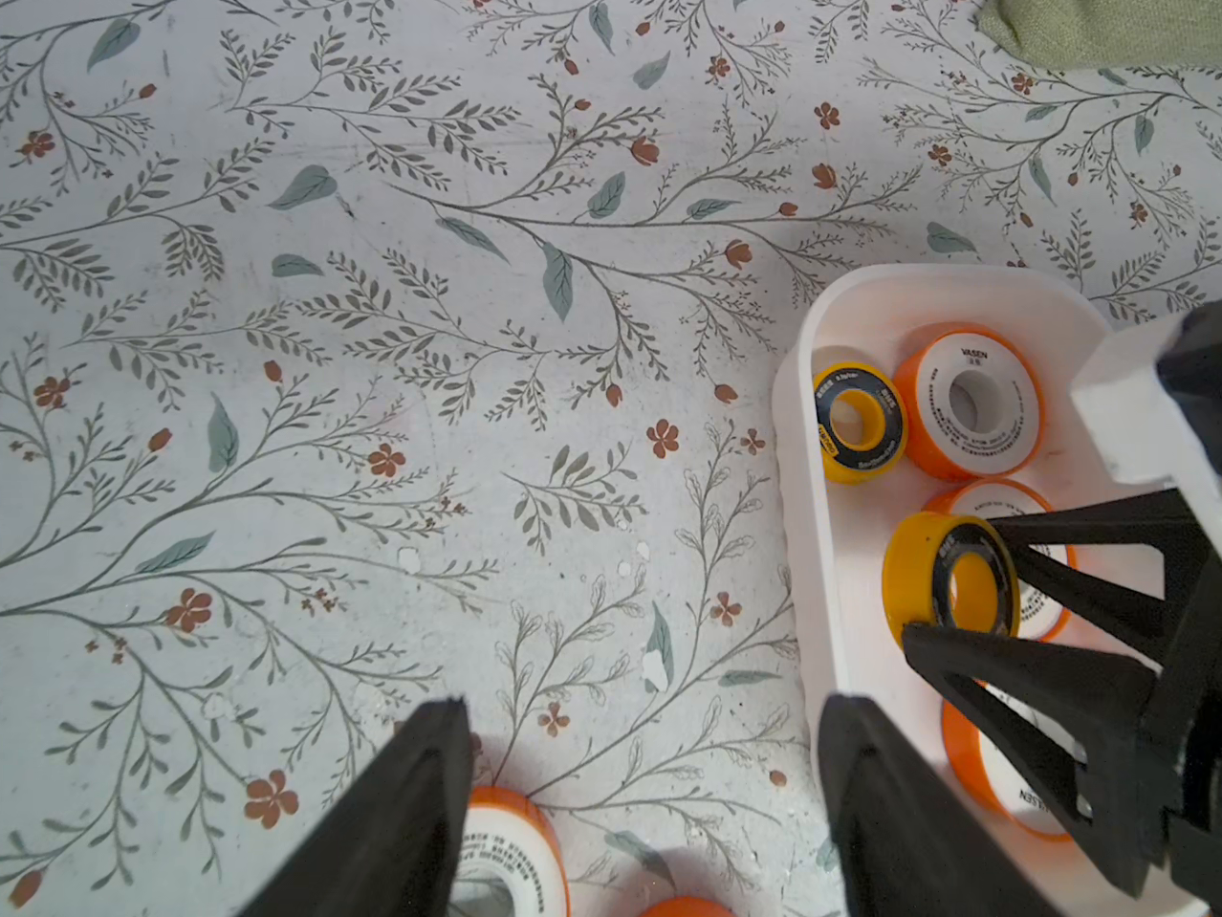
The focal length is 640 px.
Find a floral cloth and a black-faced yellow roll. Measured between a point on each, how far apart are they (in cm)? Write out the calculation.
Floral cloth: pixel (334, 197), depth ≈ 31.0 cm
Black-faced yellow roll: pixel (856, 392), depth ≈ 31.3 cm
Gap in the image plane ≈ 26.7 cm
Depth gap = 31.3 - 31.0 = 0.3 cm
Total distance = sqrt(gap in the image plane^2 + depth gap^2) = sqrt(26.7^2 + 0.3^2) = 26.7 cm
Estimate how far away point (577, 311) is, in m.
0.32
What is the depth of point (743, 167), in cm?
35.6
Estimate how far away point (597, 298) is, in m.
0.32
